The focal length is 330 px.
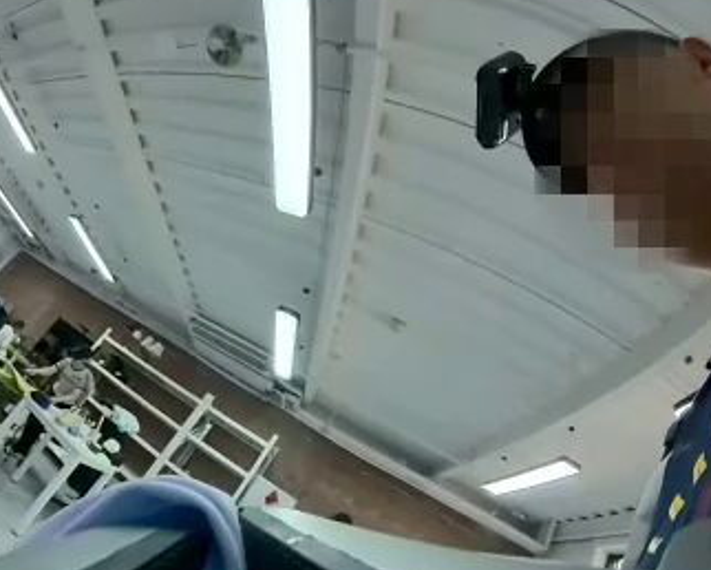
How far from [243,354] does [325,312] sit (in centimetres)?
191.5

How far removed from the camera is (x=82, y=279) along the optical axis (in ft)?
14.36

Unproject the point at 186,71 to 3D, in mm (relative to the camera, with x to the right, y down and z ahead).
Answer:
(-998, -1501, 1935)

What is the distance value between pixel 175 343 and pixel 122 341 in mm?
855

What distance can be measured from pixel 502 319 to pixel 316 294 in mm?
1538

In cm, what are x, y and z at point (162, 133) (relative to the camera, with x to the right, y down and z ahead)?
(-147.0, -133.0, 238.9)

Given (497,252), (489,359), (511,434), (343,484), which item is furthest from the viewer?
(343,484)

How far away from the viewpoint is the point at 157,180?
2.81 metres

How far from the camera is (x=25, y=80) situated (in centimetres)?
223.5

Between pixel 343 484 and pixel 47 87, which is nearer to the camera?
pixel 47 87

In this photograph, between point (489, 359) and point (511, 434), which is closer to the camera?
point (489, 359)

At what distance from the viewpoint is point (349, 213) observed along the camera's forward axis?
6.867ft

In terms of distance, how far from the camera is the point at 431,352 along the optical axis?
2.96 m

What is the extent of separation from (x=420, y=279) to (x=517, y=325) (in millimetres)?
741

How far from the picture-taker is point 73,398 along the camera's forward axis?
239.3 cm

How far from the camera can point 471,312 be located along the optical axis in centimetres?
250.5

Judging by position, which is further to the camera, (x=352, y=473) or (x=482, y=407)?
(x=352, y=473)

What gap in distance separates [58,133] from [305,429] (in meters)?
4.99

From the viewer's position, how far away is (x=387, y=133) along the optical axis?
6.172ft

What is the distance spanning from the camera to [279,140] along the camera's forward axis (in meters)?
1.66

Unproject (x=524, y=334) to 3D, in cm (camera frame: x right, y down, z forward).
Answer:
(120.1, 30.9, 241.8)

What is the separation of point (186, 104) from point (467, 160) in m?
1.87

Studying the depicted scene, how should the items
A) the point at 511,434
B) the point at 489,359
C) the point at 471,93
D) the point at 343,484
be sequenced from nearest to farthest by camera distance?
1. the point at 471,93
2. the point at 489,359
3. the point at 511,434
4. the point at 343,484
